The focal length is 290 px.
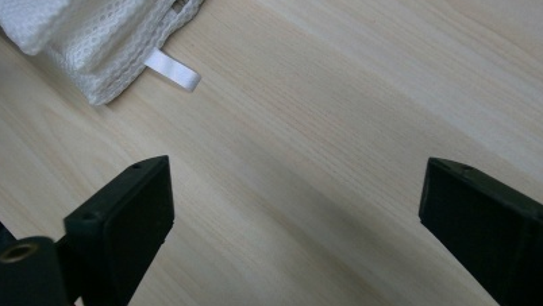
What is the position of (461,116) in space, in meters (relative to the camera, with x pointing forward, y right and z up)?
(0.136, 0.088, 0.017)

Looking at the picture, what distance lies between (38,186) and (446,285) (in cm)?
22.2

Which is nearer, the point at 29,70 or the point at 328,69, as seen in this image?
the point at 328,69

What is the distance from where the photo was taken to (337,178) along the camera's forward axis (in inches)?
5.60

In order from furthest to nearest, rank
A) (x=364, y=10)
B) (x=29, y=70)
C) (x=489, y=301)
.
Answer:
(x=29, y=70), (x=364, y=10), (x=489, y=301)

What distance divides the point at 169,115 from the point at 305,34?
8.5 cm

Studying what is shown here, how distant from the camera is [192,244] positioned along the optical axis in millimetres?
151

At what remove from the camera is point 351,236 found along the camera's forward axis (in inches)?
5.44

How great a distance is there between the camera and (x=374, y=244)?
13.6 centimetres

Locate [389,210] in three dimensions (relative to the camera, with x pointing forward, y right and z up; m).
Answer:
(0.137, 0.055, -0.027)

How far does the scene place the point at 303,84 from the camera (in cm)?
15.0

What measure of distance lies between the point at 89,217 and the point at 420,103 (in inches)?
5.49

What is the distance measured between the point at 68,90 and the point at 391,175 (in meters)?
0.19

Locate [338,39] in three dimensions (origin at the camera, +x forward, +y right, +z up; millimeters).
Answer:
(150, 34, 58)

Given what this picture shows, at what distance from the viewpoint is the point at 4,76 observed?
184mm

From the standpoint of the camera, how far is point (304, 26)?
153mm

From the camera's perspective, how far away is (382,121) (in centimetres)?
14.2

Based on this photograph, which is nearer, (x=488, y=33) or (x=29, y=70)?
(x=488, y=33)

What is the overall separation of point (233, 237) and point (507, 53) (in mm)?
157

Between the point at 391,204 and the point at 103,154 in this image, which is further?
the point at 103,154

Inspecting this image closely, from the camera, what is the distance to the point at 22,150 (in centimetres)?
17.6

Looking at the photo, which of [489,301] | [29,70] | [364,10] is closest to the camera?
[489,301]

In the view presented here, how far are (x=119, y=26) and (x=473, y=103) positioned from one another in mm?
173
